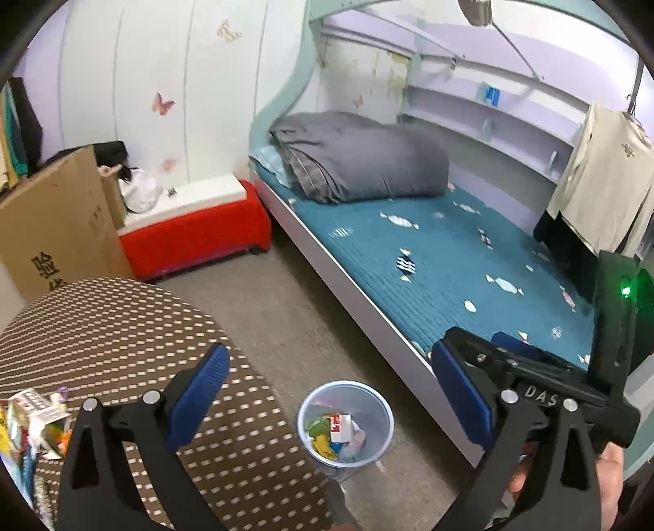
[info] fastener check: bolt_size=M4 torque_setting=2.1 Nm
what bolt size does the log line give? it's M4
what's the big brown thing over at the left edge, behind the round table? it's a cardboard box with dark writing on it.
Report the depth value at the bin at (345, 425). Give it in millimeters. Roughly is fine. 732 mm
I'm trying to tell which is farther from the camera, pixel (368, 115) or pixel (168, 143). pixel (368, 115)
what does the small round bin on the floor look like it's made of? it looks like it's made of plastic.
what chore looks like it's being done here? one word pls tidying
Compute the depth of pixel (157, 175) in camera coordinates. Give it in millimeters. Roughly is fine. 1080 mm
checking depth order, pixel (319, 329) or pixel (315, 99) nearer the camera? pixel (319, 329)
